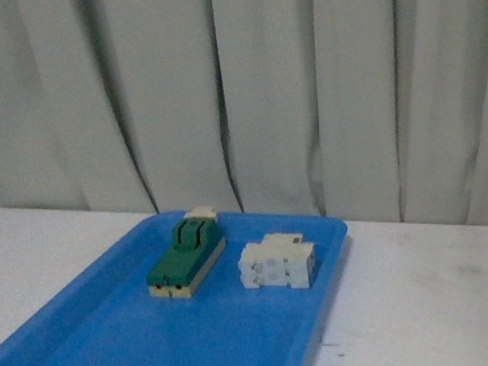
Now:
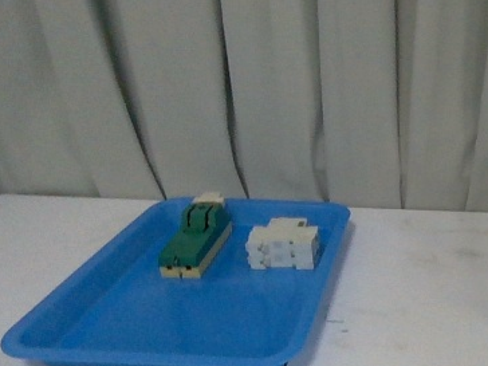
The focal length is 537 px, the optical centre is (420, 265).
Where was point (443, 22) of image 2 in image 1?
[443, 31]
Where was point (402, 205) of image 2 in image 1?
[401, 219]
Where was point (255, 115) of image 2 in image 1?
[249, 127]
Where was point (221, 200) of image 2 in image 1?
[214, 215]
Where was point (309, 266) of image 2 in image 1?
[304, 284]
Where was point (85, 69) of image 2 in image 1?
[72, 79]
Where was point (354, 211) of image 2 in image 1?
[352, 225]
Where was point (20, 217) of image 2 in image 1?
[6, 232]
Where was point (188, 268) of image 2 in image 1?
[178, 288]
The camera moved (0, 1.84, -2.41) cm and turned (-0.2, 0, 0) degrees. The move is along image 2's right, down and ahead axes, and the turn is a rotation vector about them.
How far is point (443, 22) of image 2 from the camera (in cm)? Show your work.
Match in image 1: (443, 31)
Lens distortion: small
Without the rotation = (443, 31) rotated by (0.2, 0, 0) degrees = (443, 29)
Shift in y = 29 - 22 = 7 px, too small to triangulate
Depth by eye ≈ 62.0 cm
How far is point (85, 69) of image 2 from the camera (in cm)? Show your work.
Match in image 1: (72, 79)
Lens distortion: too large to triangulate
Depth by eye ≈ 65.3 cm
